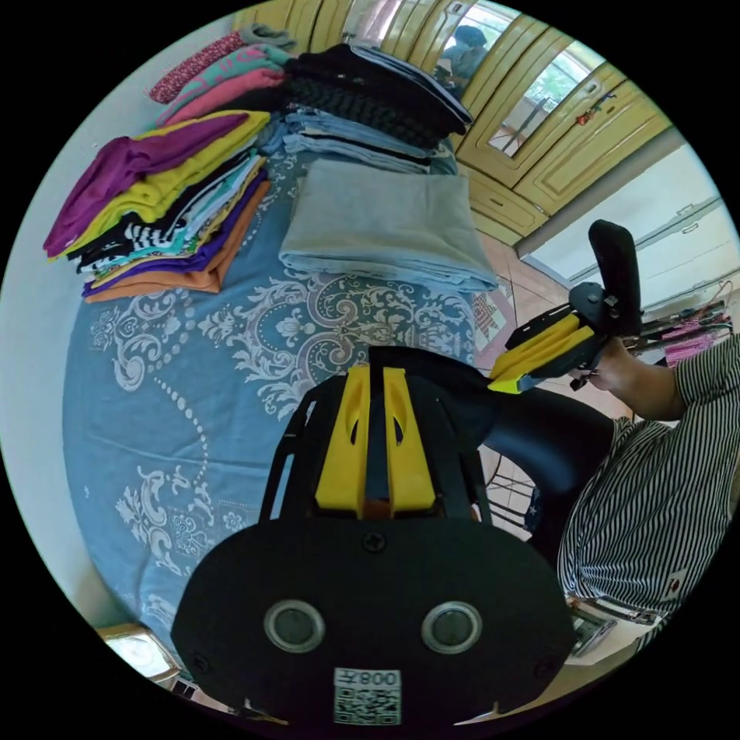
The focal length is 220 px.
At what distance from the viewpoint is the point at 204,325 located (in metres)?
0.586

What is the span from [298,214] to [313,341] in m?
0.431

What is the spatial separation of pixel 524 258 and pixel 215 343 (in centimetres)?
339.4

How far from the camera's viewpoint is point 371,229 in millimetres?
650

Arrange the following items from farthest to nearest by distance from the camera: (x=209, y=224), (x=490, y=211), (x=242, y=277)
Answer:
(x=490, y=211) → (x=242, y=277) → (x=209, y=224)

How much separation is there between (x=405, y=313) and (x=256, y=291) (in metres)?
0.497

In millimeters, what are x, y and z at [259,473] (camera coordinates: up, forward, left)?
(-310, 570, 337)

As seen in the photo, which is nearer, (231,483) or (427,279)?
(231,483)

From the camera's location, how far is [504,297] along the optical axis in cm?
220.5

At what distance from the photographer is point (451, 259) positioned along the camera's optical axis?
0.638 metres

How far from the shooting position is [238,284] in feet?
2.044

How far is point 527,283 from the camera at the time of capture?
7.672ft

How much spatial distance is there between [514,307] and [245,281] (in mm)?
2693

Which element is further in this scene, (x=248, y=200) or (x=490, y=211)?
(x=490, y=211)

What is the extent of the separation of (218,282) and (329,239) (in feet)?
1.264

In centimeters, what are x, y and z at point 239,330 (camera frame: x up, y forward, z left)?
(12.5, 60.9, 40.8)

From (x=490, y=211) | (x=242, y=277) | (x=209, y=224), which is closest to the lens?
(x=209, y=224)

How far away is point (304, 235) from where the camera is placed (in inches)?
23.20

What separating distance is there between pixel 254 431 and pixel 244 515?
29.1 cm

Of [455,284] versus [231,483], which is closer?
[231,483]

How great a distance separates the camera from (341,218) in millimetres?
628

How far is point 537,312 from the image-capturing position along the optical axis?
2.280 meters

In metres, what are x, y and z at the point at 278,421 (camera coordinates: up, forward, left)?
(-0.150, 0.603, 0.269)
